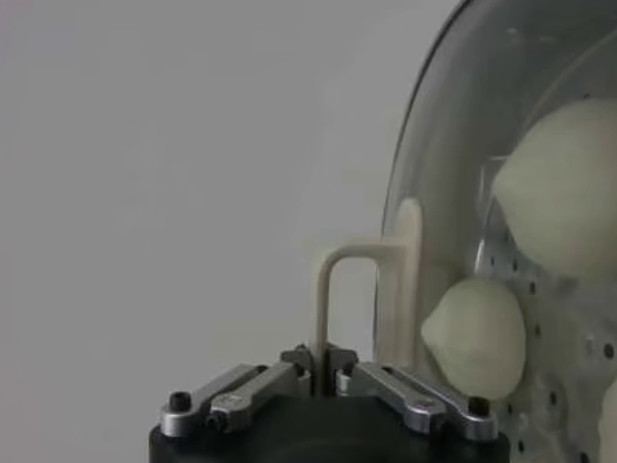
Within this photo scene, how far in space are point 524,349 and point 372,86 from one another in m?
0.333

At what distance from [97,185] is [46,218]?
0.065 meters

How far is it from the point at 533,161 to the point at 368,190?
0.909 feet

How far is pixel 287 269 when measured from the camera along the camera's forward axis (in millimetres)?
510

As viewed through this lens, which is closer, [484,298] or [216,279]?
[484,298]

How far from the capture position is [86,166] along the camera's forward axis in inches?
18.92

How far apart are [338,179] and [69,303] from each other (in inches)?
12.86

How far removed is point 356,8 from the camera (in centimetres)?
50.2

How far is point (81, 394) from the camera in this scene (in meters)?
0.496

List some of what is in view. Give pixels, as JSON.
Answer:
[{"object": "clear glass lid", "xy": [463, 138]}]

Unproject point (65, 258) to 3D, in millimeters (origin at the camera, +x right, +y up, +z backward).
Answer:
(-264, -29, -484)

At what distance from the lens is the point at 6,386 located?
48.4 cm

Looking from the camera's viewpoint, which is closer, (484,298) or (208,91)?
(484,298)

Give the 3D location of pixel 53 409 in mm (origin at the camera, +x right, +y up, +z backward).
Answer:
(-285, -199, -492)

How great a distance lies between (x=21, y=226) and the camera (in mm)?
477

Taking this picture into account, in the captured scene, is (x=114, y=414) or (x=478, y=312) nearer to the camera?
(x=478, y=312)

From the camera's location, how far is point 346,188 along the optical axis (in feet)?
1.679

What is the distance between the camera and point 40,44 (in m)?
0.468
